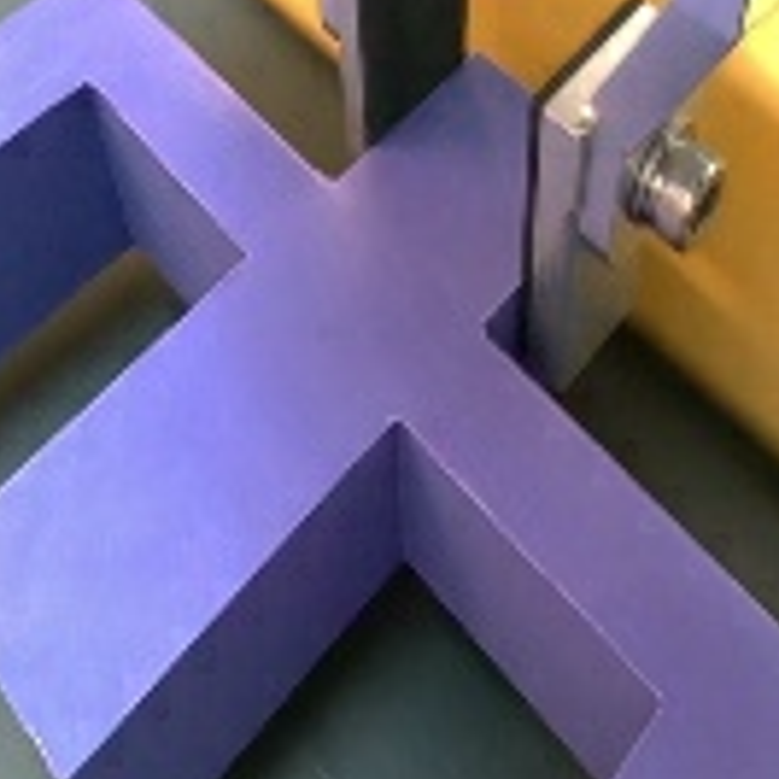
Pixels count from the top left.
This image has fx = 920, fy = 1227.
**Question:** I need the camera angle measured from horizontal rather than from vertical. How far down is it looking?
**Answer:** 52°

